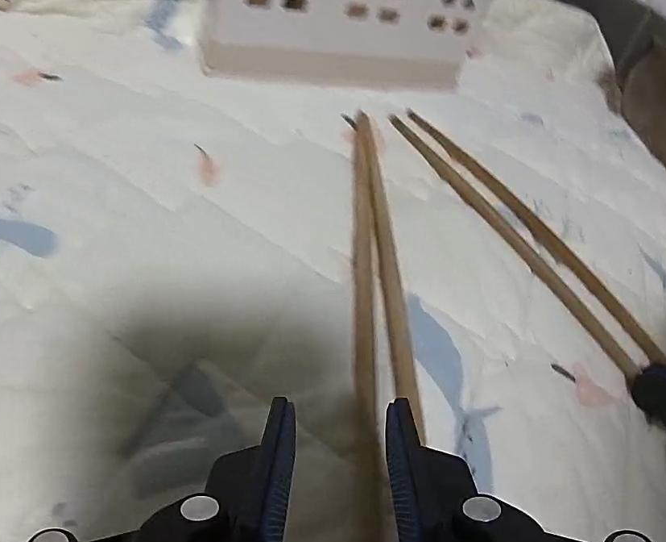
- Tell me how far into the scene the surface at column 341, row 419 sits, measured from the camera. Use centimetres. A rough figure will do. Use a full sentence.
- The camera sees the surface at column 341, row 419 at a depth of 16 centimetres.
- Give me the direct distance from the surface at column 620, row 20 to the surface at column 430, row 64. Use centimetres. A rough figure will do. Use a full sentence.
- Taking depth into account, the surface at column 620, row 20 and the surface at column 430, row 64 are 39 centimetres apart.
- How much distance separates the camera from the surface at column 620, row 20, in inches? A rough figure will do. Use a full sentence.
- The range from the camera to the surface at column 620, row 20 is 20 inches.
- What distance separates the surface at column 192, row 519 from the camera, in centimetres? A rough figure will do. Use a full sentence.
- The camera is separated from the surface at column 192, row 519 by 7 centimetres.
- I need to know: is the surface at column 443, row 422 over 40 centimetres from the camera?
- No
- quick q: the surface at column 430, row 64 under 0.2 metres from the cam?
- No
